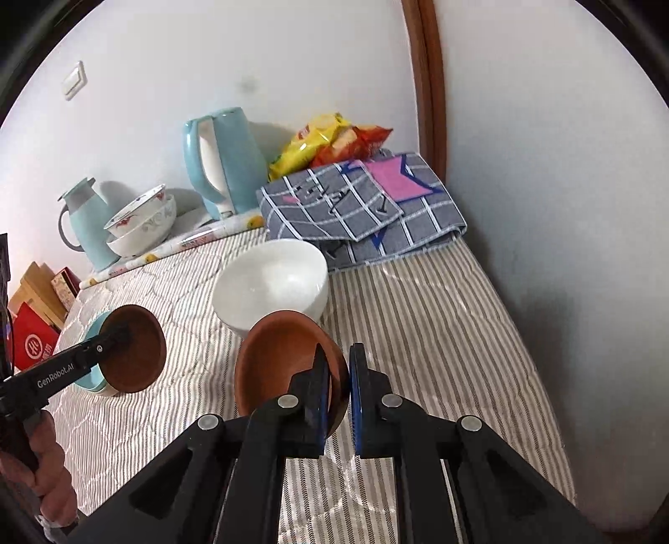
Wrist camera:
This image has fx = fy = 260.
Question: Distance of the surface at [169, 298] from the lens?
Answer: About 0.344 m.

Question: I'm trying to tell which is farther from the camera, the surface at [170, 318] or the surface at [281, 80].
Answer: The surface at [281, 80].

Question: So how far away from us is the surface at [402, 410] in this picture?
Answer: About 0.072 m.

